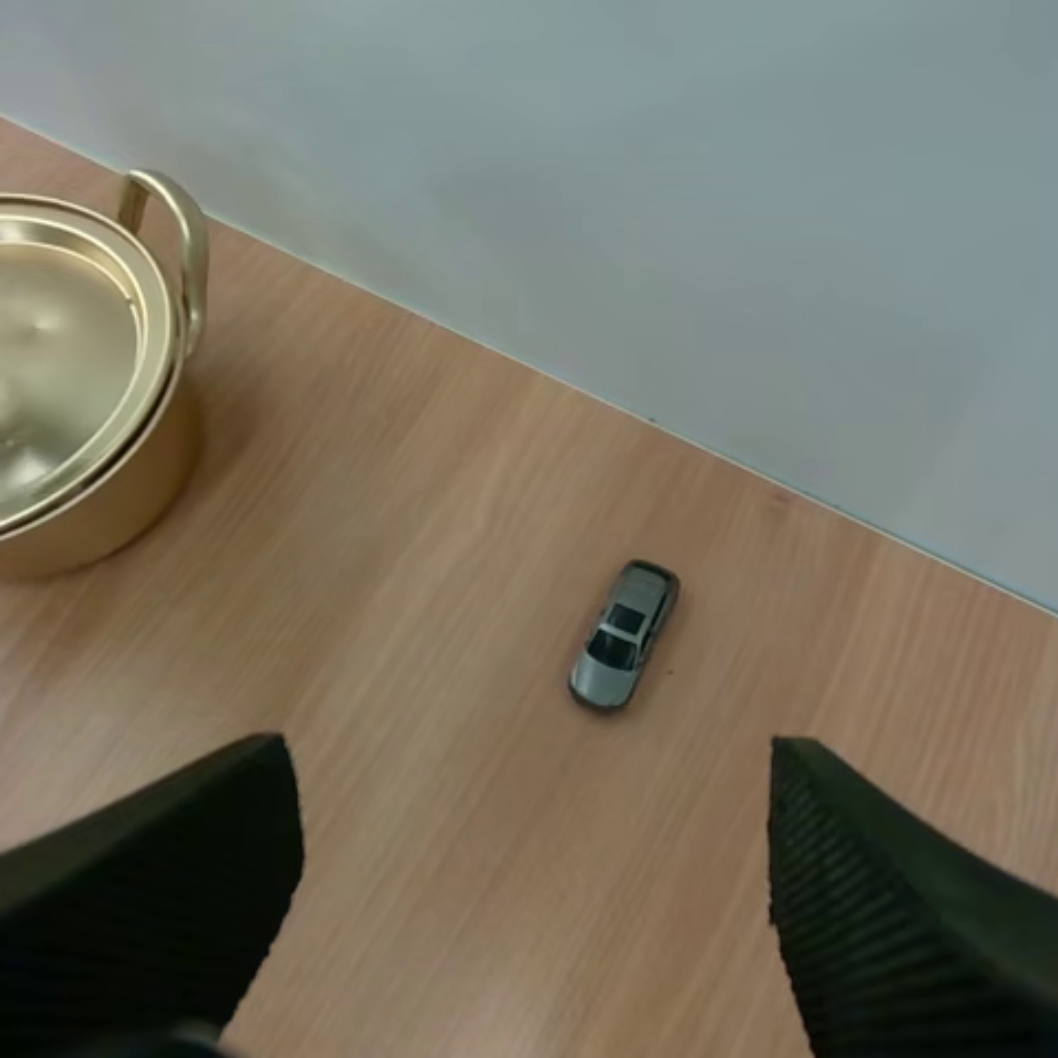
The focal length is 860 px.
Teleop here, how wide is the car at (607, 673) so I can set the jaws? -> around 2.5 cm
